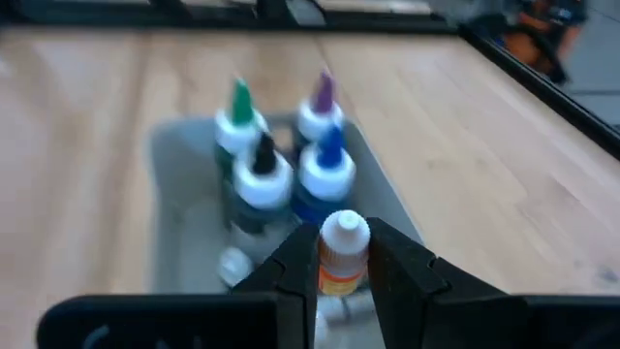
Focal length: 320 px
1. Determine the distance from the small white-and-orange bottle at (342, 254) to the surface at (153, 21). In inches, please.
19 inches
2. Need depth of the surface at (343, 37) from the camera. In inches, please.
20 inches
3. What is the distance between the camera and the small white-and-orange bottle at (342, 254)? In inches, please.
4 inches
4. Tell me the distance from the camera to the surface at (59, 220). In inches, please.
9 inches
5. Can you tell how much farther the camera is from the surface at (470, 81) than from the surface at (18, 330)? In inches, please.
11 inches
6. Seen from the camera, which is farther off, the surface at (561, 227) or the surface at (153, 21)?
the surface at (153, 21)
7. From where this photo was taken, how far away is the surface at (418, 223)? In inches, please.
11 inches
